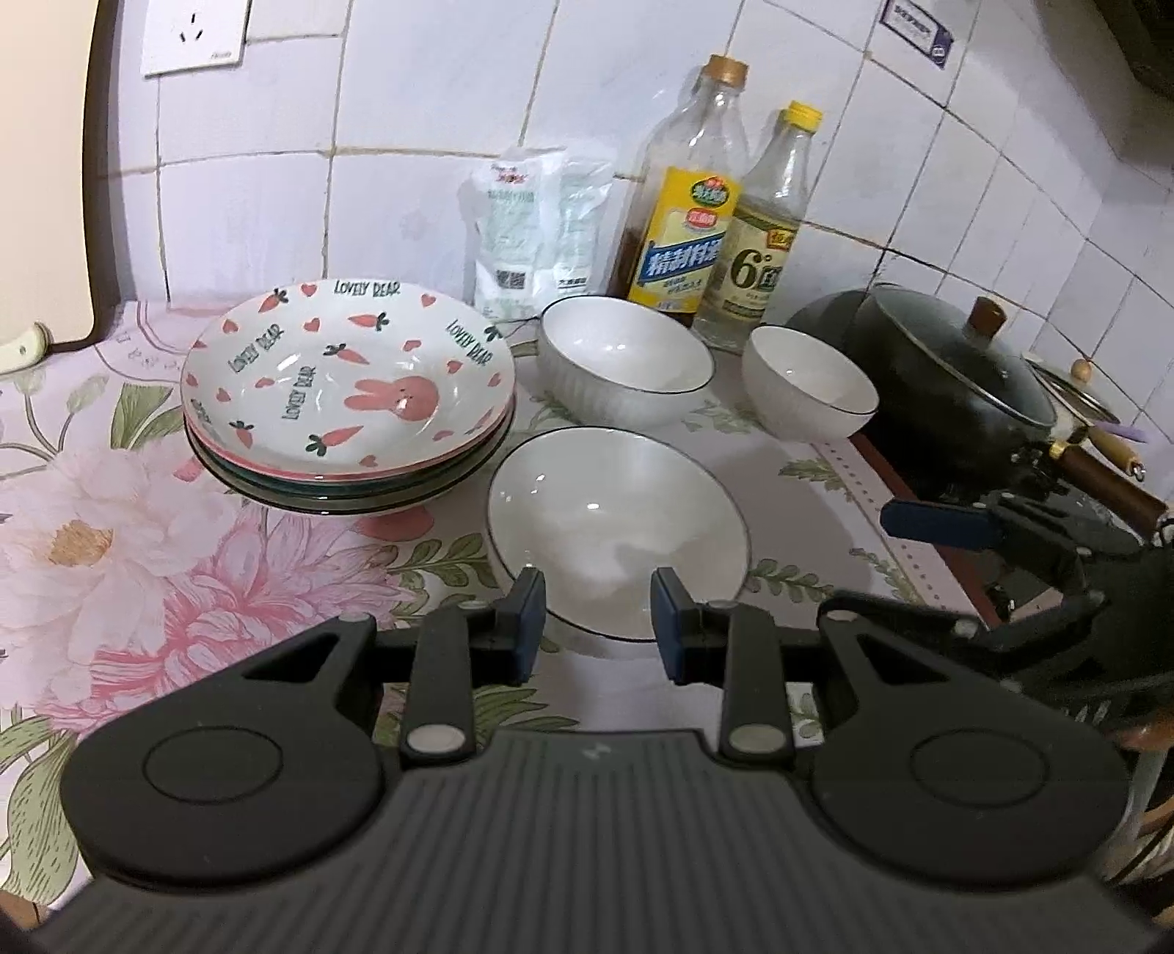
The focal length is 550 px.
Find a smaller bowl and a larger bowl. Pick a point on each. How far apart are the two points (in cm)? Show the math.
Smaller bowl: pixel (617, 362), depth ~ 41.0 cm
Larger bowl: pixel (596, 508), depth ~ 27.9 cm
Difference across the image ~ 9.7 cm
Depth difference = 41.0 - 27.9 = 13.1 cm
Straight-line distance = sqrt(difference across the image**2 + depth difference**2) = sqrt(9.7**2 + 13.1**2) = 16.3 cm
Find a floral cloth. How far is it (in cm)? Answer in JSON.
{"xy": [140, 577], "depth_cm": 20.0}
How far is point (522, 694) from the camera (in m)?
0.223
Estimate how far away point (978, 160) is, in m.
0.506
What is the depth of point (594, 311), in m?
0.395
